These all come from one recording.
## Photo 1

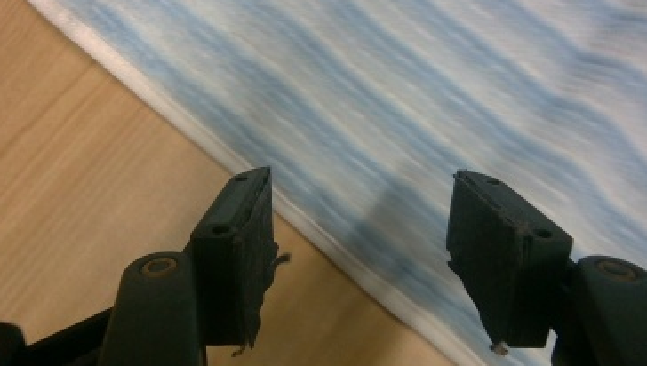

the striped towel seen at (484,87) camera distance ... 5.3 in
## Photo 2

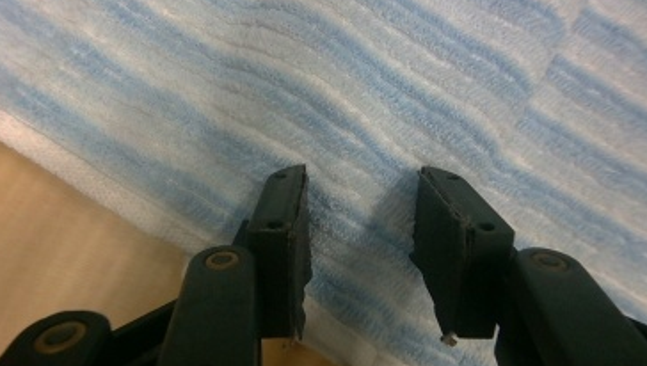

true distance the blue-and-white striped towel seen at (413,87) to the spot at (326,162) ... 1.4 in
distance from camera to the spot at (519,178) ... 4.8 in
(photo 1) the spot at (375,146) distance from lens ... 5.3 in
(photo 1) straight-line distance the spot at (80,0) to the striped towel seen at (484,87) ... 6.0 in
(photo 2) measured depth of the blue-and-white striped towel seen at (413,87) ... 4.8 in
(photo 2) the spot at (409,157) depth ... 4.5 in
